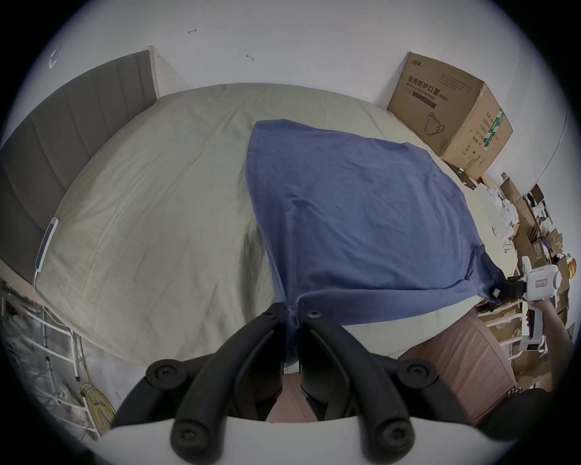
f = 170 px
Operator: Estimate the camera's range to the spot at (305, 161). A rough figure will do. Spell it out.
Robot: thirty-one centimetres
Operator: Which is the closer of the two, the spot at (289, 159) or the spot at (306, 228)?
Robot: the spot at (306, 228)
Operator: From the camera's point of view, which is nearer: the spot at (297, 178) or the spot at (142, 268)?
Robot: the spot at (142, 268)
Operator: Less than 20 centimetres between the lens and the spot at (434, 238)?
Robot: no
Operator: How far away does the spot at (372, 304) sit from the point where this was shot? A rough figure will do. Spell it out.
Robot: eighteen centimetres
